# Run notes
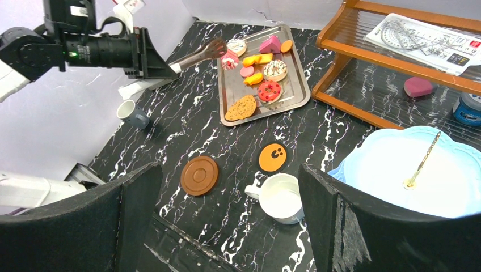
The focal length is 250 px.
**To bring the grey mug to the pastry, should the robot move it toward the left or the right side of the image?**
Right

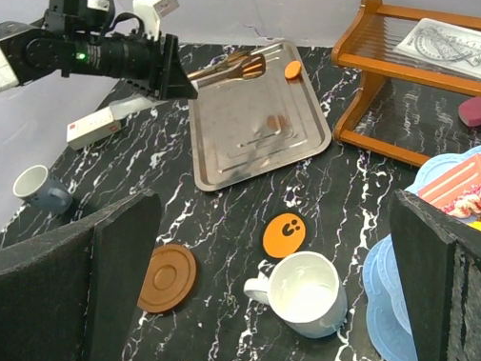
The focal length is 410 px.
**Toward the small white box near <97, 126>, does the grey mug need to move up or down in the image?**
Up

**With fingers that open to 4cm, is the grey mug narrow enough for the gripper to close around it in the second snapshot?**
No

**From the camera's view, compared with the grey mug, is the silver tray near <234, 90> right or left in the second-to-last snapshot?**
Right

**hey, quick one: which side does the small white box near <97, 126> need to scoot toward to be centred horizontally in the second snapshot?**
Right

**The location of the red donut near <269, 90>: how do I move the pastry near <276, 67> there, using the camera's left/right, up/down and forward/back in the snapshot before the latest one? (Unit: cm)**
2.4cm left, 7.4cm down and 3.4cm back

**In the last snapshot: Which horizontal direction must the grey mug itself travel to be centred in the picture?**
Right

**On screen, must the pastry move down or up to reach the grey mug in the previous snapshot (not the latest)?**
Down

